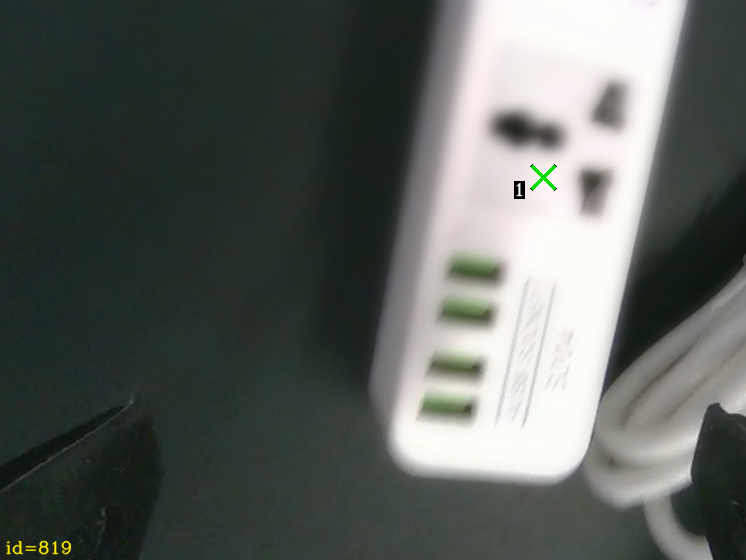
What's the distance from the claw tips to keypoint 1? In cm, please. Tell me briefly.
Estimated at 6.0 centimeters.
